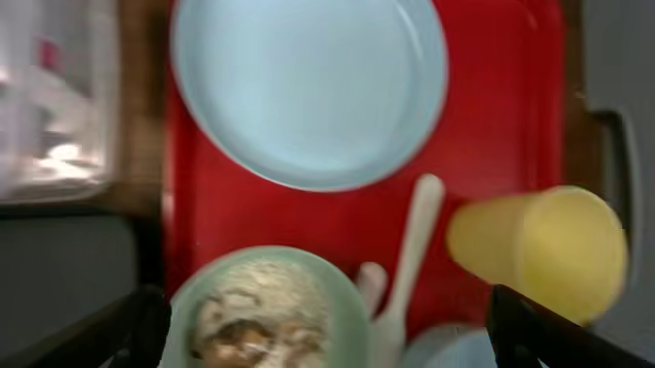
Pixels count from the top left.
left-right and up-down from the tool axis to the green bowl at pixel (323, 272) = 0.2 cm to the left, then 8.8 cm down
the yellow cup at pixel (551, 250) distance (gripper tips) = 19.0 cm
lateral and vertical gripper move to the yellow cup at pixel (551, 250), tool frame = 14.7 cm to the right, then 6.1 cm down
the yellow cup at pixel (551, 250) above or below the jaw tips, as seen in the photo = above
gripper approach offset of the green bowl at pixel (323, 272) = 11.5 cm
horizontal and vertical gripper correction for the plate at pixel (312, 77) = 1.1 cm to the left, then 3.7 cm up
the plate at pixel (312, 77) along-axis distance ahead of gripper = 17.9 cm
